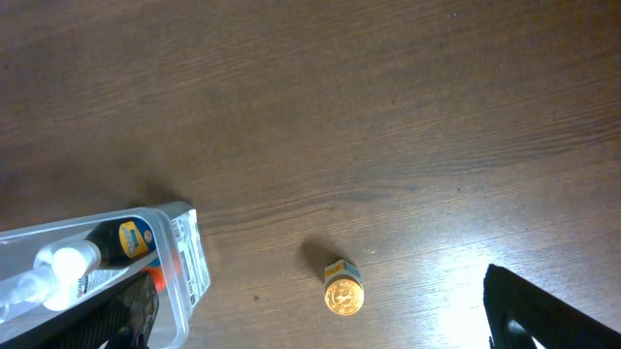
For alignment with the white cap near 76,260, would you move the gripper left or right?
Left
tcp to the white cap near 76,260 along the approach axis, how far
13.0 centimeters
